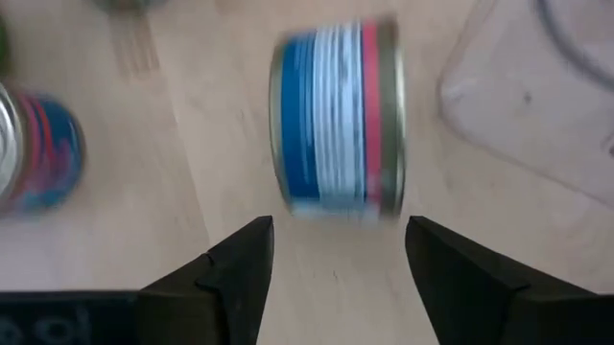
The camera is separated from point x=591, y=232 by 16.0 cm.
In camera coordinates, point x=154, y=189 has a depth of 18.6 cm.
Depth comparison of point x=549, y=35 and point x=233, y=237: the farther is point x=549, y=35.
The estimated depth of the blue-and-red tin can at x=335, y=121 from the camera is 10.1 cm.
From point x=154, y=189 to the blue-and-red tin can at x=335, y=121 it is 13.5 cm.
